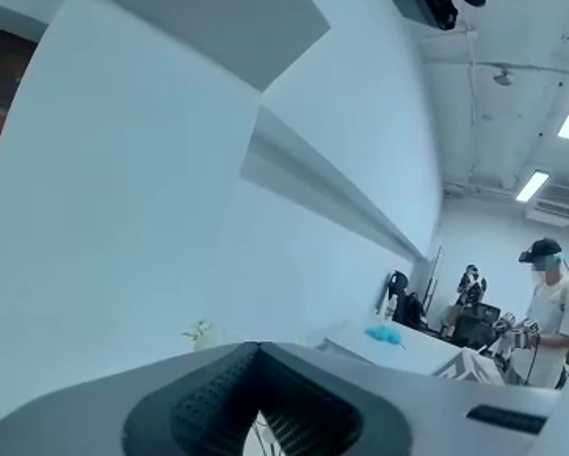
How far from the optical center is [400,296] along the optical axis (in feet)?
7.484

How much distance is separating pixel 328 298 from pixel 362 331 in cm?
30.7

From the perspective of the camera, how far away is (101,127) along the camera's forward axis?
0.854 feet

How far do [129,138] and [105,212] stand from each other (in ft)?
0.385

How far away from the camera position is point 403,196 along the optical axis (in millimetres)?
1671

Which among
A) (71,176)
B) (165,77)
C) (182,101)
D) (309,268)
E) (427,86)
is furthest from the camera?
(427,86)

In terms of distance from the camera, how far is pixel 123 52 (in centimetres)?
25.2

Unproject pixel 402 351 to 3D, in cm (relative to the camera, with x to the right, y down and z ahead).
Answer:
(65.4, 66.9, 115.5)

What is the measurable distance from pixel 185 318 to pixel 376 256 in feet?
5.849

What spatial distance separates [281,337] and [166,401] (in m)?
1.121

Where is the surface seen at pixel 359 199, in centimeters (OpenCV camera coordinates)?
(38.9, -14.5, 120.1)

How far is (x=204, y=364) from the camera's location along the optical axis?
8.4 centimetres

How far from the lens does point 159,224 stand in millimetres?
361

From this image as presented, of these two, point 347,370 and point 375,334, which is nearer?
point 347,370

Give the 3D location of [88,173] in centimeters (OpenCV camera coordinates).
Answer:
(-27.3, -7.9, 26.1)

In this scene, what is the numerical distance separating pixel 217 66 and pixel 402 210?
1.673 meters

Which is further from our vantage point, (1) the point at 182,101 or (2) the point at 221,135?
(2) the point at 221,135

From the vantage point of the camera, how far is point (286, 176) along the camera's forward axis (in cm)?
85.6

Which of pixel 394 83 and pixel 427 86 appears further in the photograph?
pixel 427 86

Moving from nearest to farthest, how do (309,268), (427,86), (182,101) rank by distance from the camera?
1. (182,101)
2. (309,268)
3. (427,86)

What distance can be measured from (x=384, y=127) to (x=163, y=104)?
1136 millimetres

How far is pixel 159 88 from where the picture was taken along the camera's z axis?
0.309 metres

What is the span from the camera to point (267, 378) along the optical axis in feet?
0.311
